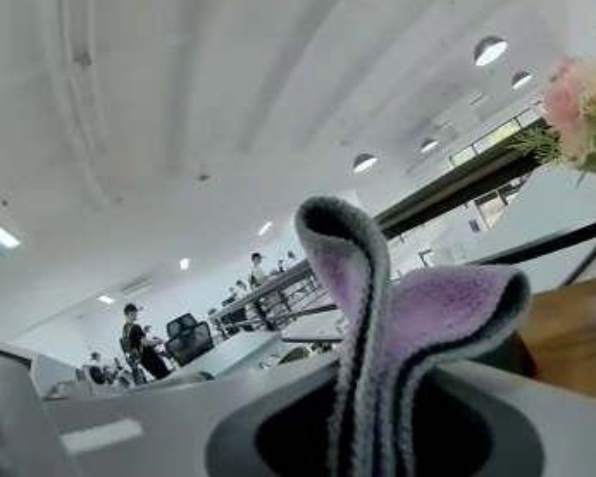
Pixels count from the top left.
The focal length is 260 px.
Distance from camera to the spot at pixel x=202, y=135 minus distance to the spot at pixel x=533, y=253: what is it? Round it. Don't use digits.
four hundred ten centimetres
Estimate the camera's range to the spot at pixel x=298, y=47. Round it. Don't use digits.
three hundred forty centimetres
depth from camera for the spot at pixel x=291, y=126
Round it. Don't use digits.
five hundred nineteen centimetres
